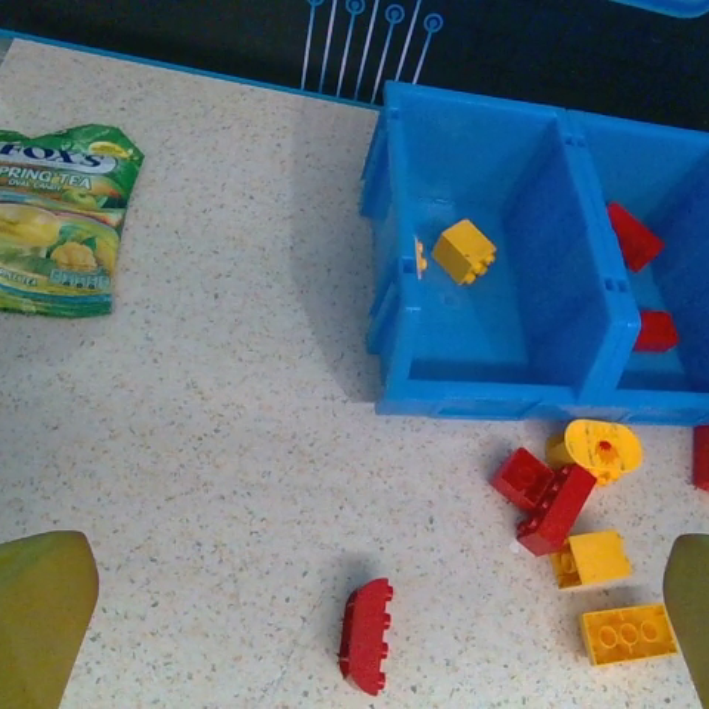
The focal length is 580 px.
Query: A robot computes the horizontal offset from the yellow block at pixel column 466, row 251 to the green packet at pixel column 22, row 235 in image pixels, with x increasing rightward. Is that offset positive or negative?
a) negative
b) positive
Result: a
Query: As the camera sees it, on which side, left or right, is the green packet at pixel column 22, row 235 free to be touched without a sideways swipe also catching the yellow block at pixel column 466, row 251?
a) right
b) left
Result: b
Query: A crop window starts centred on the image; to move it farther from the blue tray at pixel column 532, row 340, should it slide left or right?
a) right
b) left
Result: b
